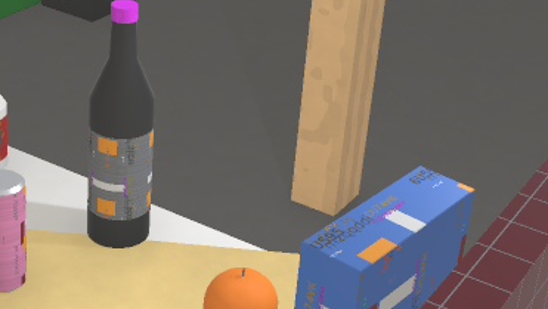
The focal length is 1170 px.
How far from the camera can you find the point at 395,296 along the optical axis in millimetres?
890

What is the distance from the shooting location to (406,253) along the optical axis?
878 mm

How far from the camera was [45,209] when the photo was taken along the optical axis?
4.850 feet

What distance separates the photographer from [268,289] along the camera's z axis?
1256mm

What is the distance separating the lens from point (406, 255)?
2.885 feet

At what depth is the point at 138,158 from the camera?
53.71 inches

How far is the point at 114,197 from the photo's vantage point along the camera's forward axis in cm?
138.0
